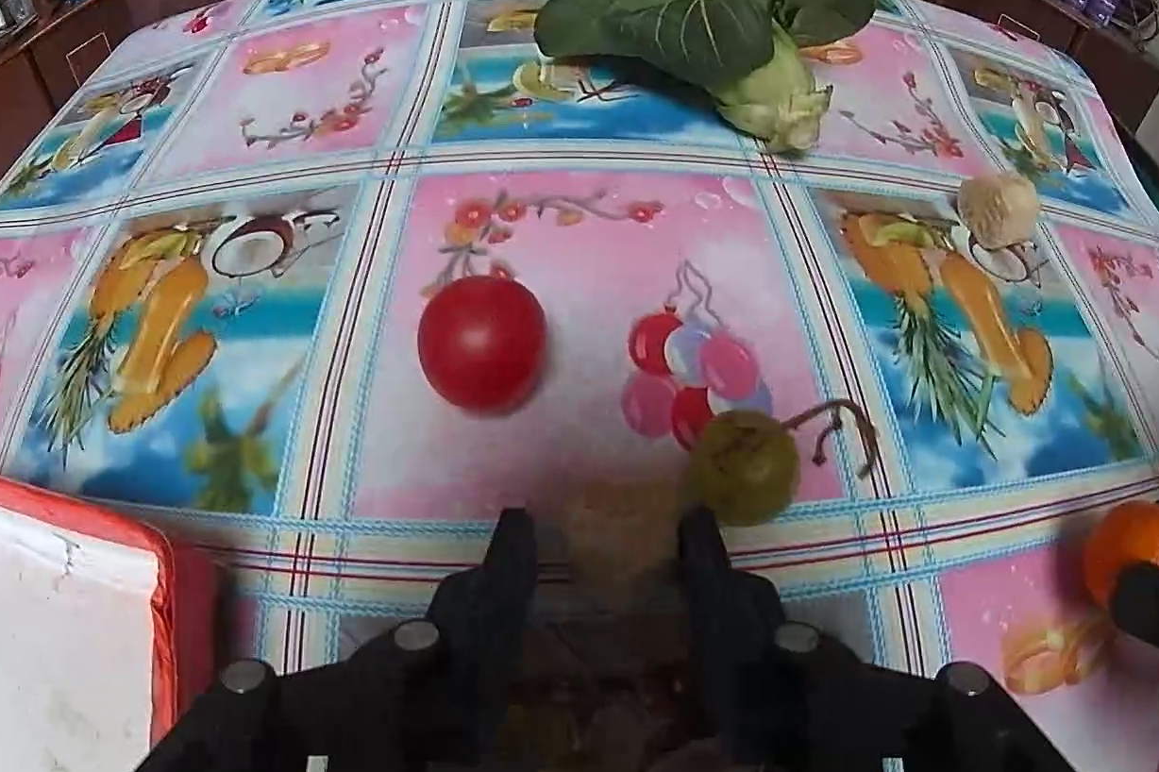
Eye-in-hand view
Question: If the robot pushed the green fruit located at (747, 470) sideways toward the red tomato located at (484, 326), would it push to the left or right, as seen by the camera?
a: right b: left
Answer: b: left

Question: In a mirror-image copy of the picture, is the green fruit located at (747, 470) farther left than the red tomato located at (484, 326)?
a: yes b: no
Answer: a: yes

